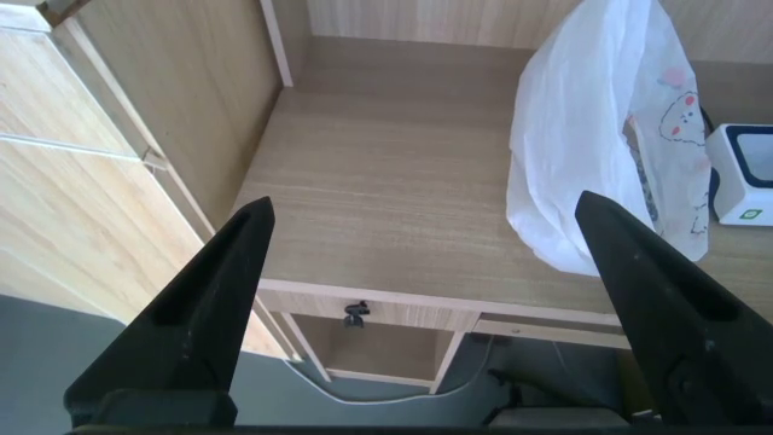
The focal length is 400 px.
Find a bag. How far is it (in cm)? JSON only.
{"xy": [608, 77], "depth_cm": 35.0}
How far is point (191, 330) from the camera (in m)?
0.079
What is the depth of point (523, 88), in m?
0.483
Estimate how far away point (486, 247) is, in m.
0.445
